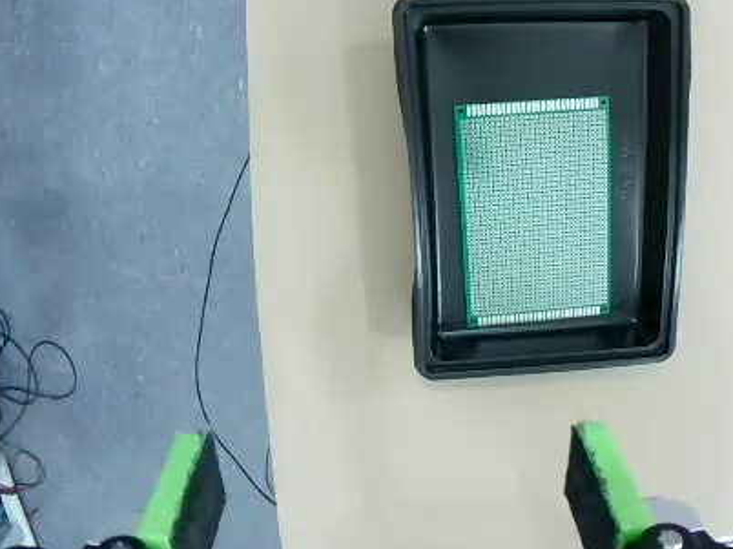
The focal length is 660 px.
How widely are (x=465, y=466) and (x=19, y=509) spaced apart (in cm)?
163.2

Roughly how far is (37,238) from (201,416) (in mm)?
535

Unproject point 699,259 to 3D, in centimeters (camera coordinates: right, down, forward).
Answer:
(18.6, -0.6, 33.6)

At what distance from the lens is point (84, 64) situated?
1.171 m

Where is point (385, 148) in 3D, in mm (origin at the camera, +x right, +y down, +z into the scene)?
(9, -63, 325)

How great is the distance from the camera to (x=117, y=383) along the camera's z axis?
1410 mm

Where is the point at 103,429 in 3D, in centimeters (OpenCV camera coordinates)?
(-62.9, 37.4, 145.7)

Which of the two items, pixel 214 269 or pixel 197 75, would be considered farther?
pixel 214 269

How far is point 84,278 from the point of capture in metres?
1.326

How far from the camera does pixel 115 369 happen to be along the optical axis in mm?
1397

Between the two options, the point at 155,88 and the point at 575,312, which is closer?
the point at 575,312

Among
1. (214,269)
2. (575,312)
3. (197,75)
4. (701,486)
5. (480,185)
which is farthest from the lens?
(214,269)

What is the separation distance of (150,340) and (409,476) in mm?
1094

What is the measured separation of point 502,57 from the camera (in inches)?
11.83

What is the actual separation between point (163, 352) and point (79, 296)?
223 millimetres

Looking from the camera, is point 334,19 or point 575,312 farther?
point 575,312

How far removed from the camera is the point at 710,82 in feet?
0.994

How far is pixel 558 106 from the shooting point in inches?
12.16

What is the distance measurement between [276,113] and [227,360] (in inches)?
43.68

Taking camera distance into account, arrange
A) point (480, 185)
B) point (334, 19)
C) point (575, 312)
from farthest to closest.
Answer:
point (575, 312) → point (480, 185) → point (334, 19)

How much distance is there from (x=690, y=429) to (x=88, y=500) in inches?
61.89

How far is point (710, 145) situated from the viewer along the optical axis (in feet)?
1.030

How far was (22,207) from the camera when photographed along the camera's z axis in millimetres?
1280
